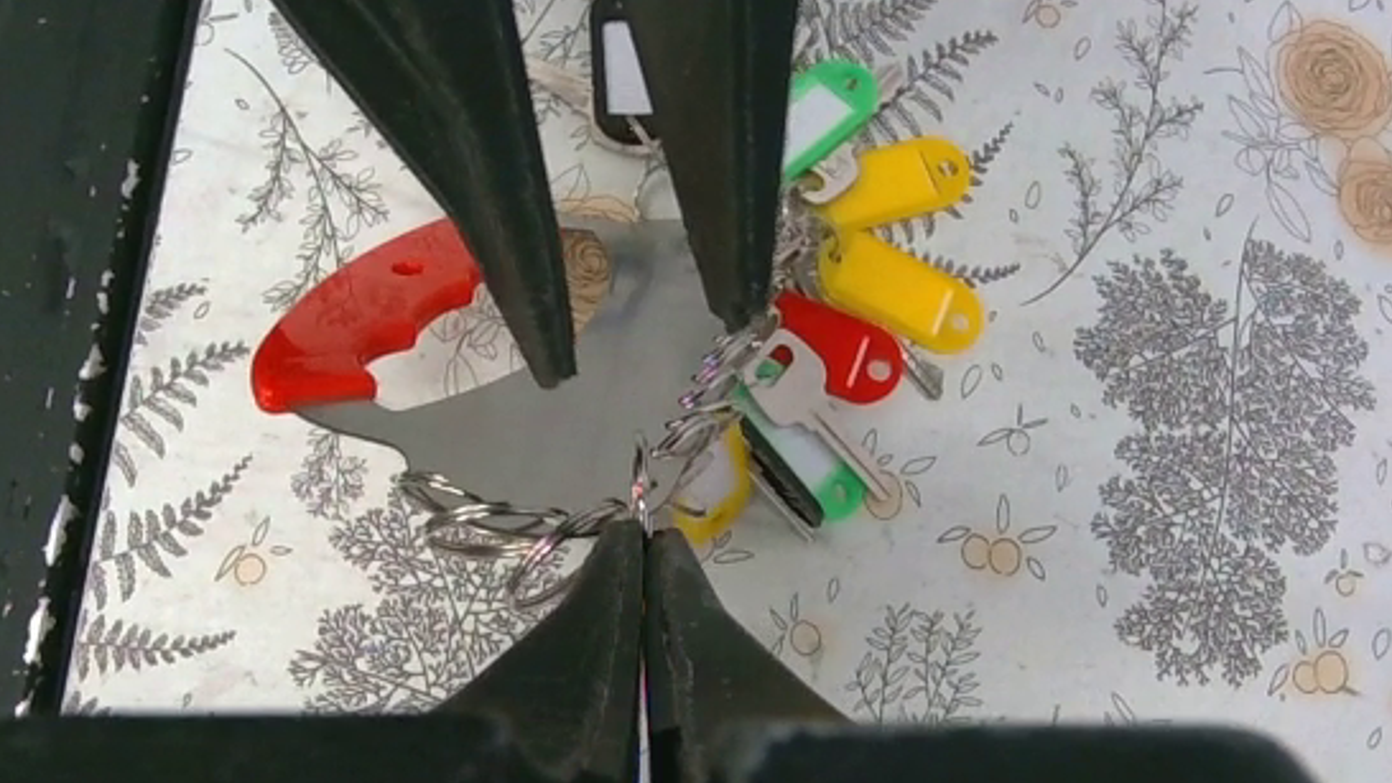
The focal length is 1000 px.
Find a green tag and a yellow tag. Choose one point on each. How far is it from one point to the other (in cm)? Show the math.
Green tag: pixel (832, 95), depth: about 27.9 cm
Yellow tag: pixel (878, 281), depth: about 26.8 cm
Difference in the image plane: about 5.5 cm
Depth difference = 27.9 - 26.8 = 1.1 cm
Straight-line distance = sqrt(difference in the image plane^2 + depth difference^2) = sqrt(5.5^2 + 1.1^2) = 5.6 cm
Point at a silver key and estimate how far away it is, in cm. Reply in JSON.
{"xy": [791, 401], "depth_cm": 24.3}
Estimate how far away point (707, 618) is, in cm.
10.4
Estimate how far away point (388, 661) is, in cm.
24.2
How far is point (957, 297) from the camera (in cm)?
26.0
